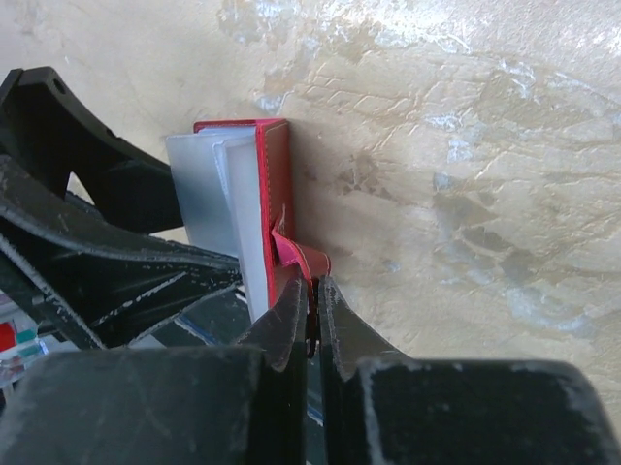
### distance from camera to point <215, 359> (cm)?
Roughly 3.3 centimeters from the viewpoint.

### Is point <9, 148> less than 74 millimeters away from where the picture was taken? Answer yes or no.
No

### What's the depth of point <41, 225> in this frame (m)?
Around 0.130 meters.

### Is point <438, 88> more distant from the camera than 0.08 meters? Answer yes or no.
Yes

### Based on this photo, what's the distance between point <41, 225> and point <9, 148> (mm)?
Around 46 millimeters, point to point.

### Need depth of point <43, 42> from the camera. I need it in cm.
Looks like 37.0 centimeters.

